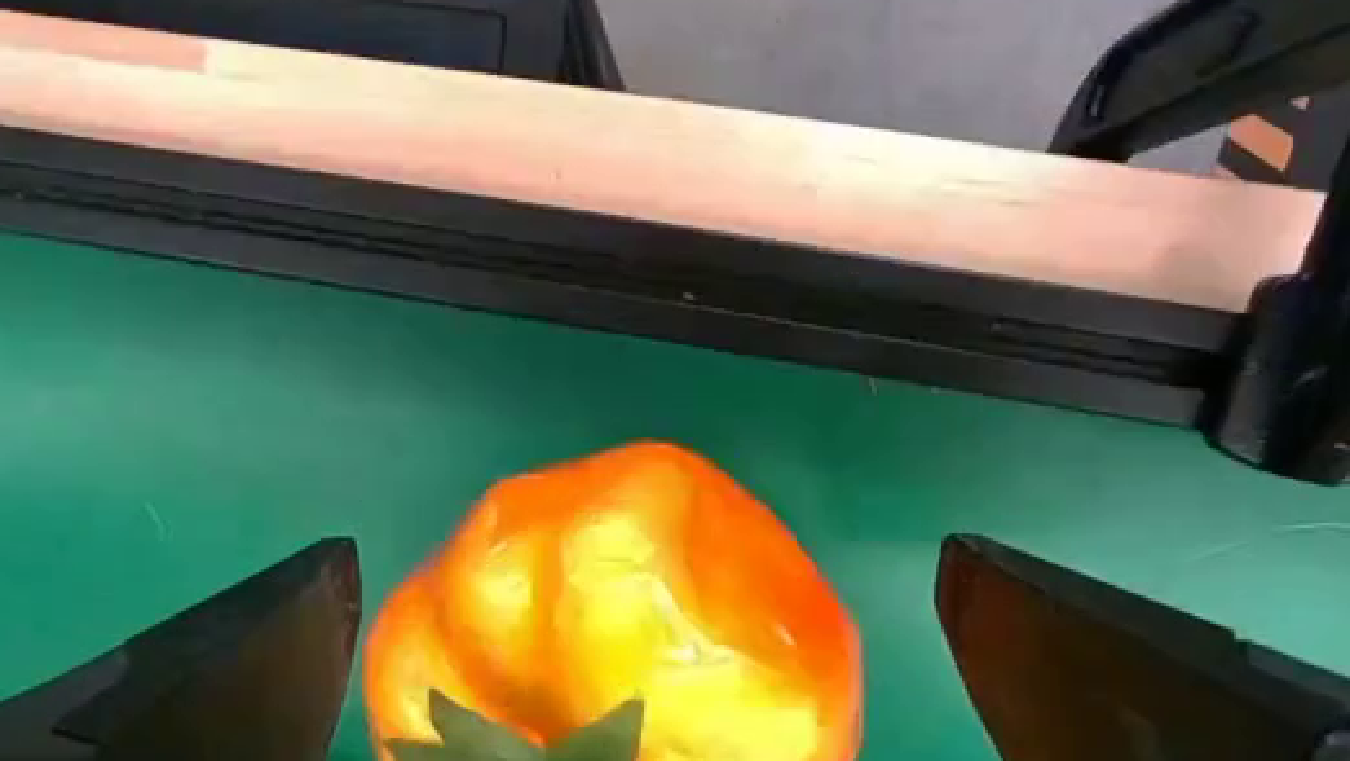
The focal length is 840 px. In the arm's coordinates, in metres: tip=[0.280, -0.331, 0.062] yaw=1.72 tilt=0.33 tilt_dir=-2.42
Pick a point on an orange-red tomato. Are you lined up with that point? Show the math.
Orange-red tomato: at (621, 648)
Where the gripper would land: (667, 560)
Offset right in the picture ≈ -0.005 m
Offset up in the picture ≈ -0.011 m
Picture right, in the arm's axes = (cos(yaw), sin(yaw)) = (cos(1.72), sin(1.72)) = (-0.149, 0.989)
Picture up, in the arm's axes = (-sin(yaw), cos(yaw)) = (-0.989, -0.149)
Move = offset right × picture right + offset up × picture up = -0.005 × (-0.149, 0.989) + (-0.011) × (-0.989, -0.149) = (0.012, -0.003) m
New position = tip + move = (0.280, -0.331) + (0.012, -0.003) = (0.292, -0.334) m
Length of the move = √(0.012² + (-0.003)²) = 0.012 m
Lined up (within 0.02 m)? 0.012 < 0.02, so yes
